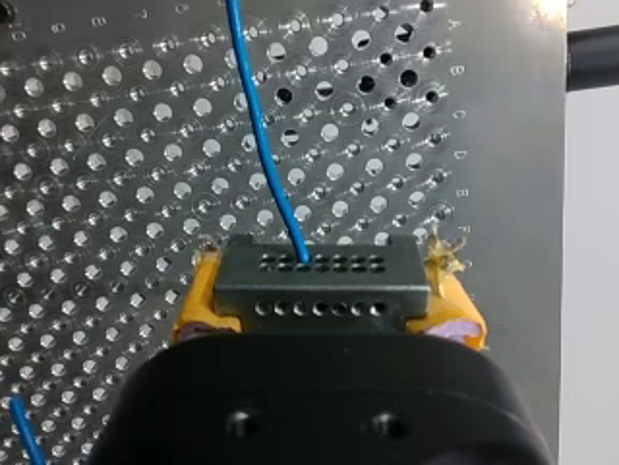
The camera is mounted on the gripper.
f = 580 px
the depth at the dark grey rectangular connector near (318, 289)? Maybe 121 millimeters.
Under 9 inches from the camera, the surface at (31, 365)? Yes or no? no
